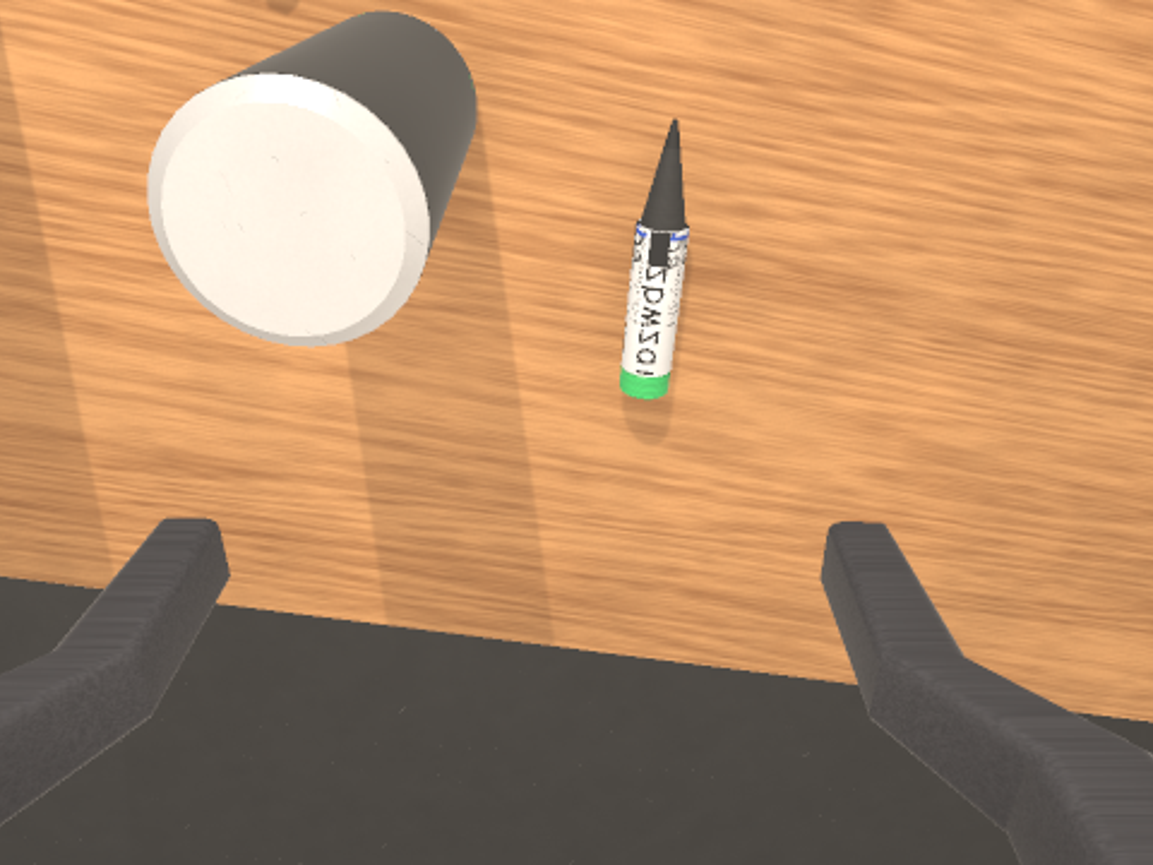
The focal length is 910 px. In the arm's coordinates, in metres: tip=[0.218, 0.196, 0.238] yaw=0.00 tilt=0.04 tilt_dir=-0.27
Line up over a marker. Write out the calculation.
Marker: pixel (656, 279)
Spot straight below the gripper: (540, 219)
Error right in the image ≈ 0.038 m
Error up in the image ≈ -0.016 m
Image right, in the arm's axes = (cos(yaw), sin(yaw)) = (cos(0.00), sin(0.00)) = (1.000, 0.000)
Image up, in the arm's axes = (-sin(yaw), cos(yaw)) = (0.000, 1.000)
Move = error right × image right + error up × image up = 0.038 × (1.000, 0.000) + (-0.016) × (0.000, 1.000) = (0.038, -0.016) m
New position = tip + move = (0.218, 0.196) + (0.038, -0.016) = (0.256, 0.180) m
Length of the move = √(0.038² + (-0.016)²) = 0.041 m
Lined up before moving (within 0.02 m)? 0.041 ≥ 0.02, so no
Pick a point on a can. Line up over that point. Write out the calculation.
Can: pixel (315, 179)
Spot straight below the gripper: (540, 219)
Error right in the image ≈ -0.038 m
Error up in the image ≈ 0.046 m
Image right, in the arm's axes = (cos(yaw), sin(yaw)) = (cos(0.00), sin(0.00)) = (1.000, 0.000)
Image up, in the arm's axes = (-sin(yaw), cos(yaw)) = (0.000, 1.000)
Move = error right × image right + error up × image up = -0.038 × (1.000, 0.000) + 0.046 × (0.000, 1.000) = (-0.038, 0.046) m
New position = tip + move = (0.218, 0.196) + (-0.038, 0.046) = (0.180, 0.242) m
Length of the move = √((-0.038)² + 0.046²) = 0.060 m
Lined up before moving (within 0.02 m)? 0.060 ≥ 0.02, so no
